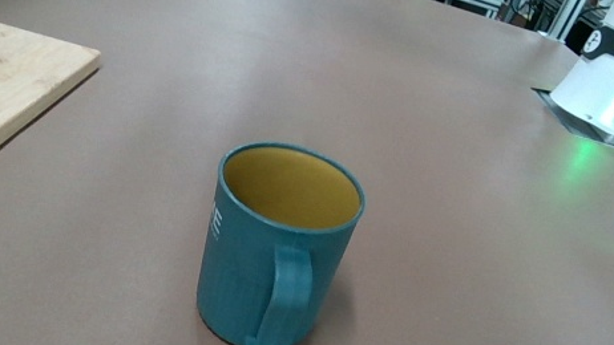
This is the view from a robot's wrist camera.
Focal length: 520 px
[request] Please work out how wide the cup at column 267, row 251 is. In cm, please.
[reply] 7.3
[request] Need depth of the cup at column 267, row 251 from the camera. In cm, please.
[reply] 25.3
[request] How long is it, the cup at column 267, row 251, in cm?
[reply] 12.0
